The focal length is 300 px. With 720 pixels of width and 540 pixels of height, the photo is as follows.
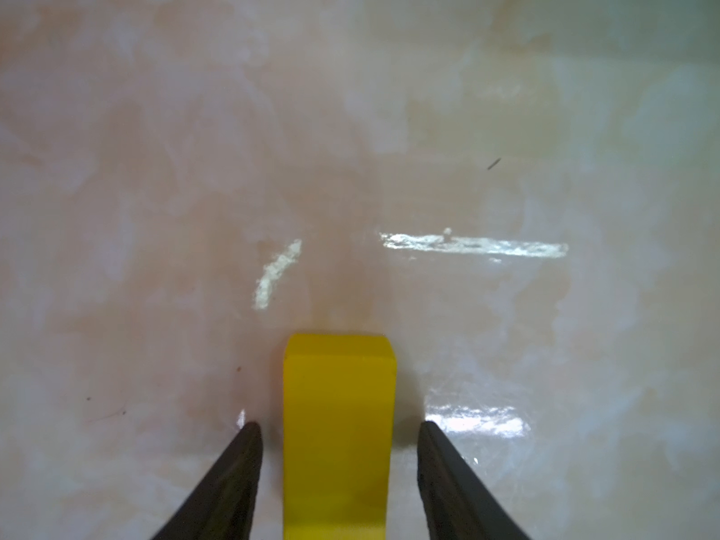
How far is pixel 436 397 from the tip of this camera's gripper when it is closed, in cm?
3.2

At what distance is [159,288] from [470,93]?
0.10 meters

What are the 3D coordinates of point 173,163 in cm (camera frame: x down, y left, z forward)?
(-2.8, 5.3, 8.2)

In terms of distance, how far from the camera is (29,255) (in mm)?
83

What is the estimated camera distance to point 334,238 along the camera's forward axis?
8.9 cm

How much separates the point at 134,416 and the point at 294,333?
0.06 meters

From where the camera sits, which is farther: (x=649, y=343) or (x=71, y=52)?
(x=649, y=343)

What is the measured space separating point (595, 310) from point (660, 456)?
0.06 metres

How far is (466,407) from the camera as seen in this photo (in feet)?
0.33

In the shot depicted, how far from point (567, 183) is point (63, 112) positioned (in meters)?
0.14

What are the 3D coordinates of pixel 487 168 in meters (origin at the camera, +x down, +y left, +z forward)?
(-0.027, -0.037, 0.089)

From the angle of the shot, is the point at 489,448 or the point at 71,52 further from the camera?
the point at 489,448

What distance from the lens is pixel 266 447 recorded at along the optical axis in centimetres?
9.8

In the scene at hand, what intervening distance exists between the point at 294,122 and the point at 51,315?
0.09m

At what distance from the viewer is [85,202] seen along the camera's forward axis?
0.08 meters

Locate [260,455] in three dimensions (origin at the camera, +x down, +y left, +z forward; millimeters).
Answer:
(54, 31, 93)

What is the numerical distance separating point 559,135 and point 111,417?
0.16 m

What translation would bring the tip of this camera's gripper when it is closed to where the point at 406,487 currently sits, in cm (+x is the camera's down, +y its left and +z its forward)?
(2.1, -2.1, 0.9)

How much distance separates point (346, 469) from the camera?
8.3 centimetres

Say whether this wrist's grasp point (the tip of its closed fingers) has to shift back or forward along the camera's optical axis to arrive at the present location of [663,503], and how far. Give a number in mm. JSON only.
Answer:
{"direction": "forward", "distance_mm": 18}

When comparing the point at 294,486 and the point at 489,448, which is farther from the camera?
the point at 489,448

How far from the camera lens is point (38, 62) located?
7.5 cm

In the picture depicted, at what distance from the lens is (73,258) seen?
0.275ft

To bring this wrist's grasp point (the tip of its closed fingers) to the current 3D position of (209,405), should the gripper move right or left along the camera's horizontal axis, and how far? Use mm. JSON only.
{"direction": "left", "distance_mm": 43}

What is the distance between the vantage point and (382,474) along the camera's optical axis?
3.29 inches
